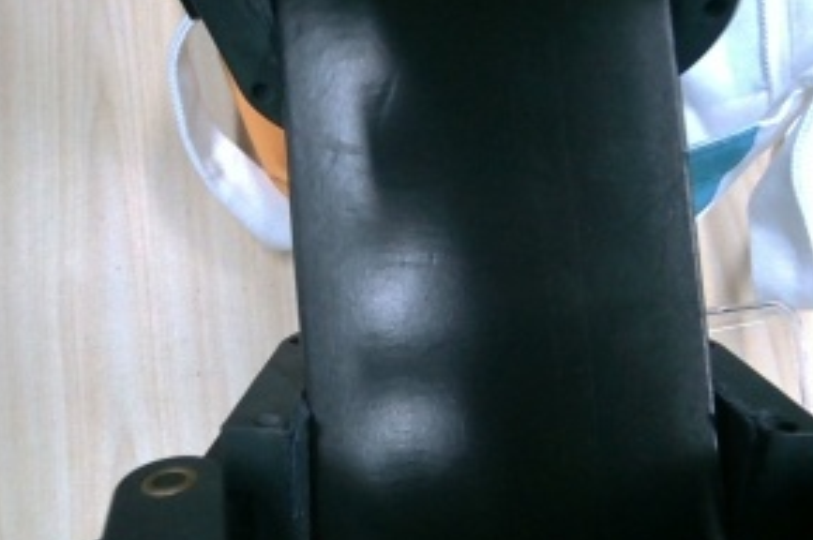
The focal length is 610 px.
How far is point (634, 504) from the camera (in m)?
0.071
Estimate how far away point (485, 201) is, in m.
0.072
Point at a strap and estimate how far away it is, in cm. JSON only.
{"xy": [237, 181], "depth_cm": 23.7}
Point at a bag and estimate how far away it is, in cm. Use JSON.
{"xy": [766, 85], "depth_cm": 21.1}
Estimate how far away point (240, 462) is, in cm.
7.0
